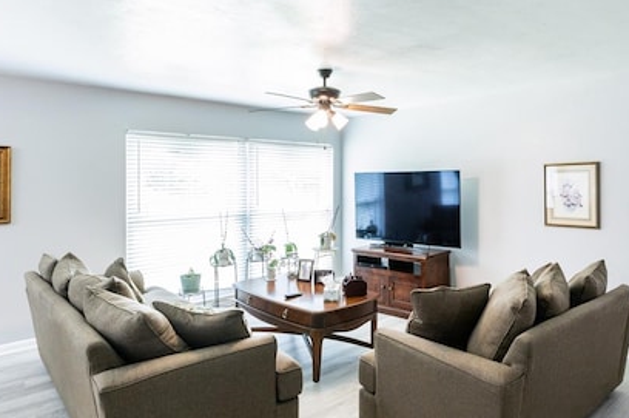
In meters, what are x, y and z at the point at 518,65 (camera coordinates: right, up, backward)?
(1.65, 1.16, -3.34)

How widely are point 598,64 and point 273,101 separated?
3.26 metres

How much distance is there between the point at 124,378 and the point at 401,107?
4.24 metres

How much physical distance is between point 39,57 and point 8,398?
2383 mm

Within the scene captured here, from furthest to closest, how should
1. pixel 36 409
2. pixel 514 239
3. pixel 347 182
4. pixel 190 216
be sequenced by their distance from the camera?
pixel 347 182 → pixel 190 216 → pixel 514 239 → pixel 36 409

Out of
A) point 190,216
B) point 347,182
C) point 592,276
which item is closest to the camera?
point 592,276

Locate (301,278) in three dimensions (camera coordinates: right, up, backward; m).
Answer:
(-0.09, -0.63, -4.17)

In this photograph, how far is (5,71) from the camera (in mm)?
3938

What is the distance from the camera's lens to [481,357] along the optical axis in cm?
197

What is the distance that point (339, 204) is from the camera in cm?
622

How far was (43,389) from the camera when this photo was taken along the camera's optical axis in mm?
3462

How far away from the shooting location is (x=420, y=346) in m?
2.14

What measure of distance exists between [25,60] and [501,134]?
4132mm

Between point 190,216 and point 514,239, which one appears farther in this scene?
point 190,216

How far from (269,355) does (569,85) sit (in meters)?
3.43

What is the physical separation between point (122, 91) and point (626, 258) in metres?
4.86

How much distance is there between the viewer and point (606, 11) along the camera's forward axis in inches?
87.1

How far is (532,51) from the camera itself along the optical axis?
296 cm

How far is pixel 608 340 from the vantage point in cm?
249

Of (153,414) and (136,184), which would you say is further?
(136,184)

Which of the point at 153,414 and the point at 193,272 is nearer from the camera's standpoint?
the point at 153,414

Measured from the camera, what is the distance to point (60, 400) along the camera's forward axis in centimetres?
326

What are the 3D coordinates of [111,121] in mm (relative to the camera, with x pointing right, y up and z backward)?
(-1916, 860, -4551)
